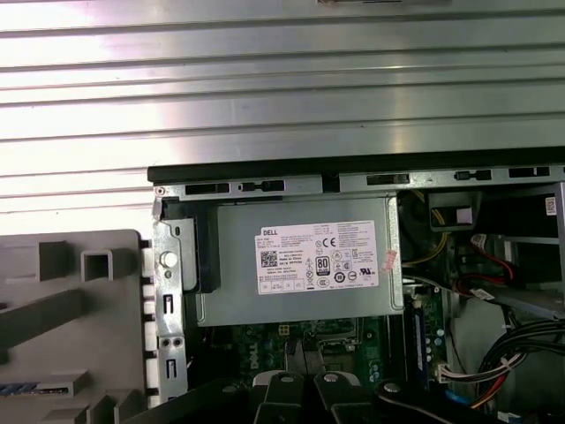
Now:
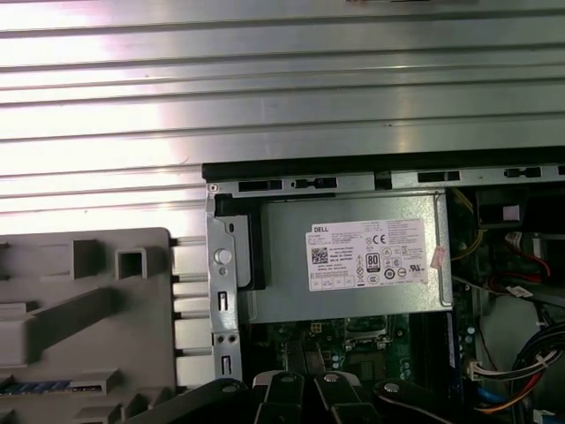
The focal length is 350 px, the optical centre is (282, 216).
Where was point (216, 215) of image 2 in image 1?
[162, 218]
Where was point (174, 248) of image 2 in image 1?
[144, 250]
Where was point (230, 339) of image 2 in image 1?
[176, 343]
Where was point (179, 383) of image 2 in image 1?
[149, 385]
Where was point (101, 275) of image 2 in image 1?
[69, 276]
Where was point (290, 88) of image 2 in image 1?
[260, 90]
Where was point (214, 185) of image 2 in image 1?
[161, 189]
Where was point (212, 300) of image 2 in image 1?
[158, 304]
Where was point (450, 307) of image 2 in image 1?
[402, 311]
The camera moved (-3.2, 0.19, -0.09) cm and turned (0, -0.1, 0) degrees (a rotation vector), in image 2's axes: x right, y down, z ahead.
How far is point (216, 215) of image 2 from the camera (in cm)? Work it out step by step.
Same point in image 1: (162, 218)
Lens distortion: small
With the camera's turn undone = (162, 218) rotated by (0, 0.1, 0) degrees = (163, 218)
Disparity in x = 163 - 216 = -53 px
Pixels from centre = 163 - 282 = -119 px
Depth = (focal length * move right - pixels from centre * move ahead) / disparity = (350 * (-3.2) - (-119) * (-0.09)) / (-53) = (-1120 - 10.71) / (-53) = -1130.71 / (-53) = 21.3 cm
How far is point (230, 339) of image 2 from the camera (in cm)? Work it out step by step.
Same point in image 1: (176, 343)
Lens distortion: small
With the camera's turn undone = (176, 343) rotated by (0, 0.1, 0) degrees = (177, 343)
Disparity in x = 177 - 230 = -53 px
Pixels from centre = 177 - 282 = -105 px
Depth = (focal length * move right - pixels from centre * move ahead) / disparity = (350 * (-3.2) - (-105) * (-0.09)) / (-53) = (-1120 - 9.45) / (-53) = -1129.45 / (-53) = 21.3 cm
